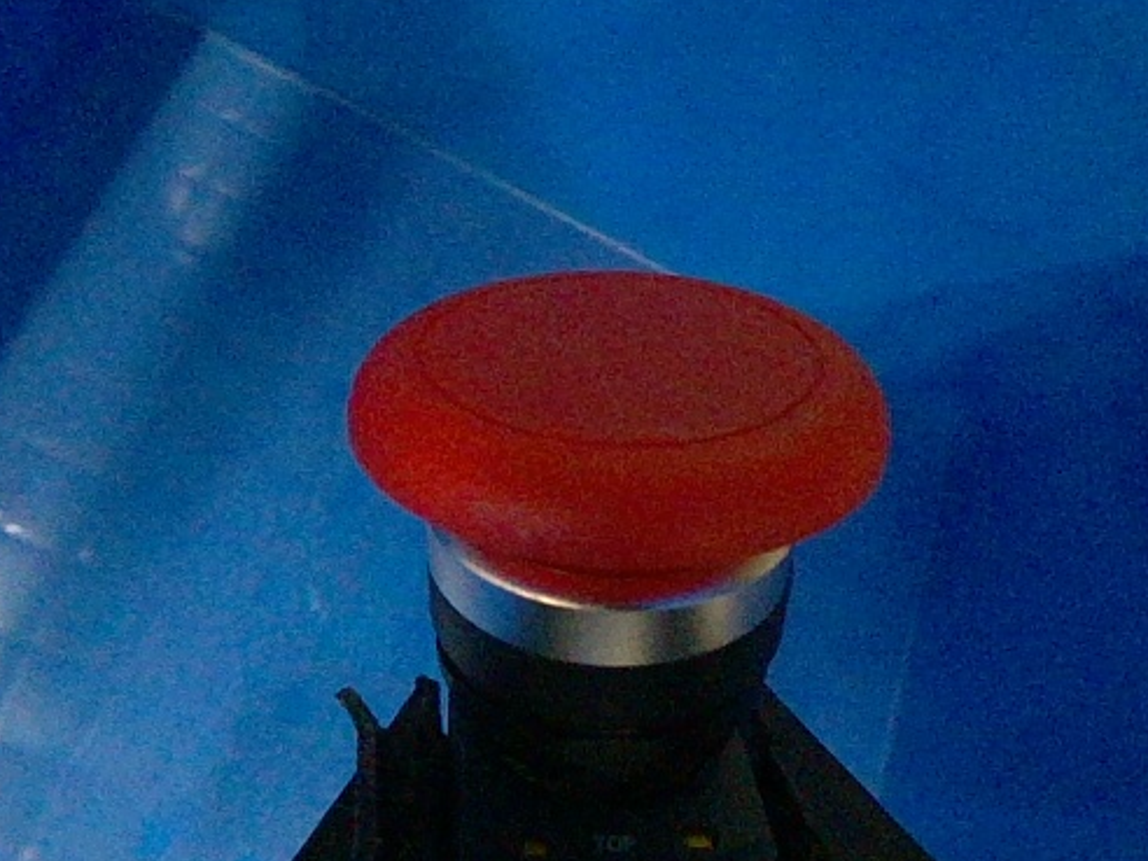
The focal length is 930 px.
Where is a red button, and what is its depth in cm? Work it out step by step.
Position in the image: (619, 435)
Endpoints: (351, 442), (890, 442)
Size in pixels = 890 - 351 = 539 px
Physical size ≈ 4.0 cm
Distance from the camera = focal length × physical size / size in pixels = 930 × 4.0 / 539 = 6.9 cm
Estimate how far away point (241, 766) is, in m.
0.230
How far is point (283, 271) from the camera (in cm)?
26.8
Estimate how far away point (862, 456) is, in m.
0.066
